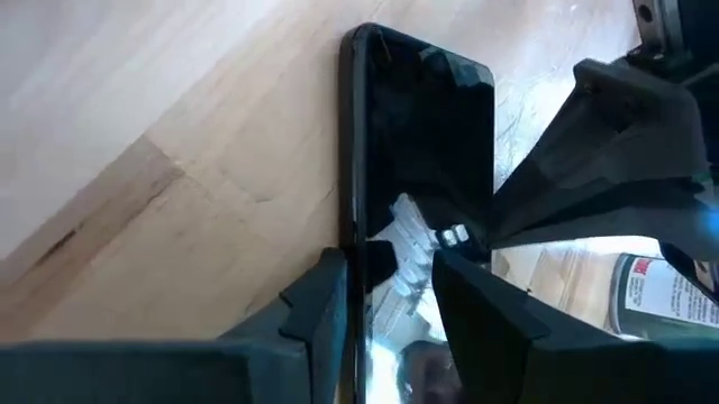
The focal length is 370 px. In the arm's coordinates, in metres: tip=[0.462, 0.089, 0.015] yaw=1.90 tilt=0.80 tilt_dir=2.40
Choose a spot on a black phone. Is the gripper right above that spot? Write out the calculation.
Black phone: at (427, 135)
Going straight down, the gripper lands at: (395, 268)
Offset right in the picture: about 0.012 m
Offset up in the picture: about 0.041 m
Picture right, in the arm's axes = (cos(yaw), sin(yaw)) = (cos(1.90), sin(1.90)) = (-0.323, 0.946)
Picture up, in the arm's axes = (-sin(yaw), cos(yaw)) = (-0.946, -0.323)
Move = offset right * picture right + offset up * picture up = 0.012 * (-0.323, 0.946) + 0.041 * (-0.946, -0.323) = (-0.043, -0.002) m
New position = tip + move = (0.462, 0.089) + (-0.043, -0.002) = (0.419, 0.087) m
Length of the move = sqrt((-0.043)^2 + (-0.002)^2) = 0.043 m
Lined up (within 0.02 m)? 0.043 >= 0.02, so no
